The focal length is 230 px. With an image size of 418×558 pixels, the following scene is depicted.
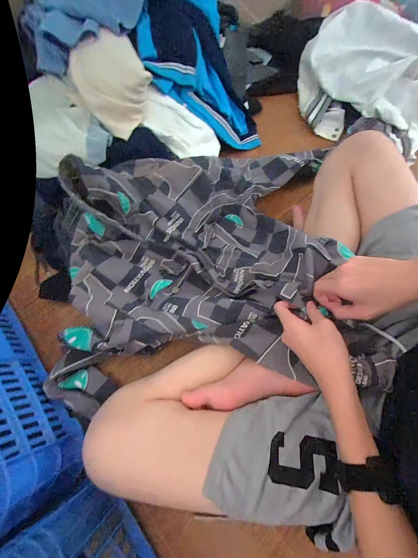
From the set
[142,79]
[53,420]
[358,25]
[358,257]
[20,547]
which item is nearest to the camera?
[20,547]

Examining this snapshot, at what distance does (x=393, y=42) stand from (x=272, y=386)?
95.3cm

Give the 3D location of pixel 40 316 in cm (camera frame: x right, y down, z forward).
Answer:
(-35.4, 7.9, 48.2)

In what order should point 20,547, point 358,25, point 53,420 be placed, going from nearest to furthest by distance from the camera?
point 20,547 → point 53,420 → point 358,25

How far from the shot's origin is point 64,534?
0.844ft

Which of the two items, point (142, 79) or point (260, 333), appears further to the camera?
point (142, 79)

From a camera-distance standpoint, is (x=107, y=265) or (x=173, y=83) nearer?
(x=107, y=265)

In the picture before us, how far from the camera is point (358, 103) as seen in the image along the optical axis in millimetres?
632

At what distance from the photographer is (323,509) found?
27.0 cm

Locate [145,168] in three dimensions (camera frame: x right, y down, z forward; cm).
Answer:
(-13.0, -22.5, 46.8)

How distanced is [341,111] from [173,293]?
709 millimetres

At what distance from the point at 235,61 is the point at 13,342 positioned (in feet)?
3.207

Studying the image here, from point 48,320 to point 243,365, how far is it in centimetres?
41.3

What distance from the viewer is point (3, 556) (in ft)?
0.688

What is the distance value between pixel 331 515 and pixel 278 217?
50.0cm

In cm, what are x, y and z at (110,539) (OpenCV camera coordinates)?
(-12.5, 33.1, 29.3)

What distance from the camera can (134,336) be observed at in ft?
1.248

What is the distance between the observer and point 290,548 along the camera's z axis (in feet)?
1.139

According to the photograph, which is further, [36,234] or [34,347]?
[36,234]

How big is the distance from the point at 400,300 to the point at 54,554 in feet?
1.588

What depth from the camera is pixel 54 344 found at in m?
0.460

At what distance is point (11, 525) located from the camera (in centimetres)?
23.0

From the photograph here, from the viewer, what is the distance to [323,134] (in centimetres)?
67.5
